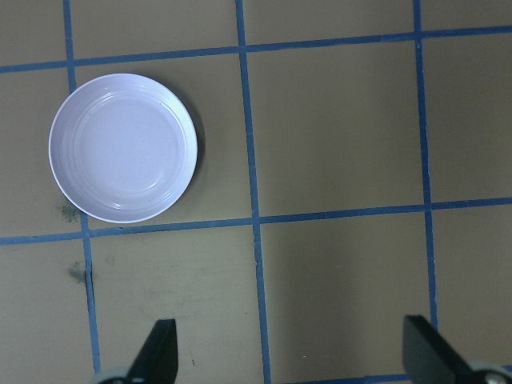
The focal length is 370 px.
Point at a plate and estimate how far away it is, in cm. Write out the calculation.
Location: (123, 140)
Opposite edges: (49, 148), (197, 148)
Span in the image = 197 - 49 = 148 px
True span ~ 19.7 cm
Depth = focal length * true span / span in the image = 370 * 19.7 / 148 = 49.2 cm
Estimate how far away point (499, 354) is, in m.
0.520
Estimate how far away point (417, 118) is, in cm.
51.2
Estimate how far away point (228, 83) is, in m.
0.513
